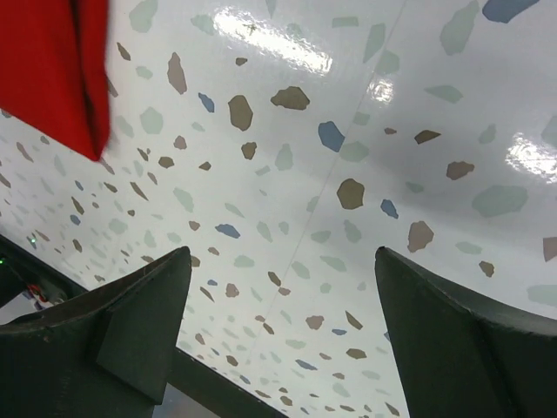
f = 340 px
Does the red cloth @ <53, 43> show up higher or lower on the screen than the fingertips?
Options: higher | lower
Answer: higher
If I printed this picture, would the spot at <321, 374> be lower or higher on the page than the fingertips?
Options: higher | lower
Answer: lower
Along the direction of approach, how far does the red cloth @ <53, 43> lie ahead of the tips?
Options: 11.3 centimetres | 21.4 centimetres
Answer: 11.3 centimetres
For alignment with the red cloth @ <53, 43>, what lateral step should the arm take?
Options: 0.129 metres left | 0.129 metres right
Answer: 0.129 metres left
